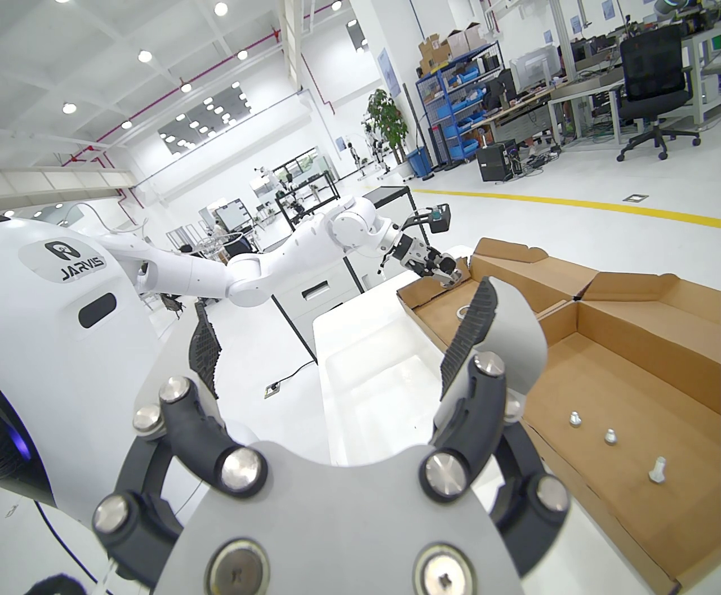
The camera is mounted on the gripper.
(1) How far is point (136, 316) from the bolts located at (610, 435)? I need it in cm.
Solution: About 64.7 centimetres, straight-line.
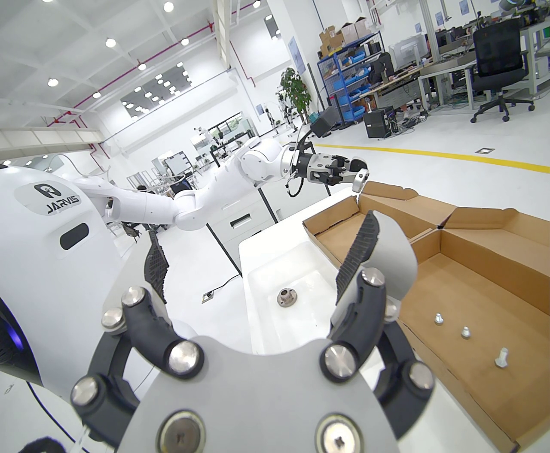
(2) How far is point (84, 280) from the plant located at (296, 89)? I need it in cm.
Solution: About 556.5 centimetres, straight-line.
